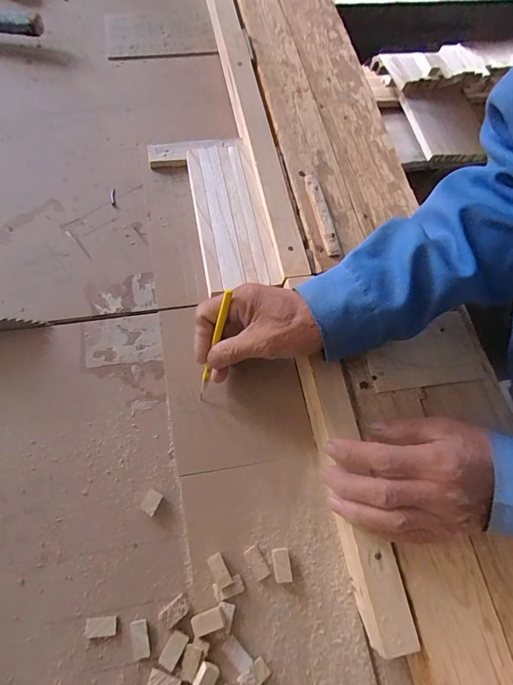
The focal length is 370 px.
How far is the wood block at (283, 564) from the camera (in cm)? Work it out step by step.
Edges: (279, 548), (284, 584)
Real size ≈ 3.4 cm
Apparent size = √((284 - 279)² + (584 - 548)²) = 36 px
Distance from the camera = focal length · real size / apparent size = 370 · 3.4 / 36 = 34.9 cm
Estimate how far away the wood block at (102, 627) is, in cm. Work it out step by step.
Edges: (84, 628), (117, 627)
Real size ≈ 2.8 cm
Apparent size = √((117 - 84)² + (628 - 627)²) = 33 px
Distance from the camera = focal length · real size / apparent size = 370 · 2.8 / 33 = 31.4 cm
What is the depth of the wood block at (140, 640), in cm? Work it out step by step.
Edges: (137, 619), (142, 661)
Real size ≈ 3.5 cm
Apparent size = √((142 - 137)² + (661 - 619)²) = 42 px
Distance from the camera = focal length · real size / apparent size = 370 · 3.5 / 42 = 30.8 cm
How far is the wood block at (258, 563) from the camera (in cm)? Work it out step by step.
Edges: (248, 547), (266, 579)
Real size ≈ 3.3 cm
Apparent size = √((266 - 248)² + (579 - 547)²) = 37 px
Distance from the camera = focal length · real size / apparent size = 370 · 3.3 / 37 = 33.0 cm
